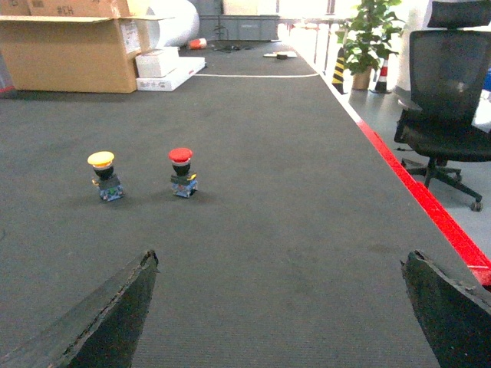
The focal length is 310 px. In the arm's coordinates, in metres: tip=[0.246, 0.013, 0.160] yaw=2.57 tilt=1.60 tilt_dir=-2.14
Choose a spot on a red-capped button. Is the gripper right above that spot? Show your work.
Red-capped button: at (181, 155)
Where the gripper would land: below the image
Offset right in the image ≈ -0.127 m
Offset up in the image ≈ 0.386 m
Image right, in the arm's axes = (cos(yaw), sin(yaw)) = (cos(2.57), sin(2.57)) = (-0.841, 0.541)
Image up, in the arm's axes = (-sin(yaw), cos(yaw)) = (-0.541, -0.841)
Move = offset right * image right + offset up * image up = -0.127 * (-0.841, 0.541) + 0.386 * (-0.541, -0.841) = (-0.102, -0.393) m
Target = tip + move = (0.246, 0.013) + (-0.102, -0.393) = (0.144, -0.380) m
Distance to move = sqrt((-0.102)^2 + (-0.393)^2) = 0.406 m
Lined up (within 0.02 m)? 0.406 >= 0.02, so no
